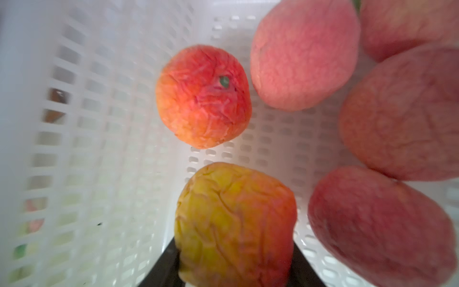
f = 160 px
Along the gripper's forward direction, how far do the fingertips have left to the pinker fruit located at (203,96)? Counting only the direction the gripper points, the pinker fruit located at (203,96) is ahead of the jaw tips by 0.030 meters.
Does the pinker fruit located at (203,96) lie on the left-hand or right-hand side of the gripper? For alignment with the pinker fruit located at (203,96), the direction of travel is left.
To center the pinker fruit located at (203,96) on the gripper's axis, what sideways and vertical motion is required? To line the gripper up with the pinker fruit located at (203,96) in its own frame, it should move 0.016 meters left and 0.069 meters up.
